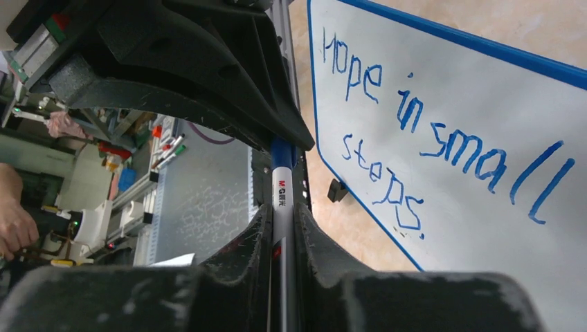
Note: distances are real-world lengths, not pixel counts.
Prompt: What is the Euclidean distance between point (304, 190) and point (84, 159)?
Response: 195.3 inches.

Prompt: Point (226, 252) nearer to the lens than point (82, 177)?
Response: Yes.

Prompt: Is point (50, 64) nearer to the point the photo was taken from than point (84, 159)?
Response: Yes.

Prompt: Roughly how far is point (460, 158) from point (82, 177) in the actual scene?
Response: 201.8 inches.

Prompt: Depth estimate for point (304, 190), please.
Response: 17.8 inches.

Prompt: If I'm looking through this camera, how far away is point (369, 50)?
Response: 9.0 inches.

